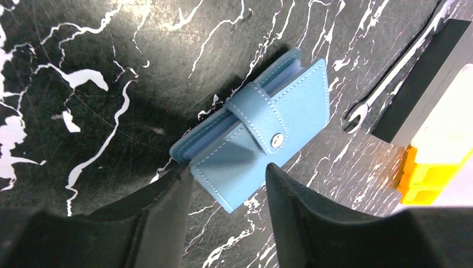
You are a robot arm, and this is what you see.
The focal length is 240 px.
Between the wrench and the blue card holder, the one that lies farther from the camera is the wrench.
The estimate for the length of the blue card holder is 0.104 m.
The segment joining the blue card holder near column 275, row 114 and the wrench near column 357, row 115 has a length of 0.171 m.
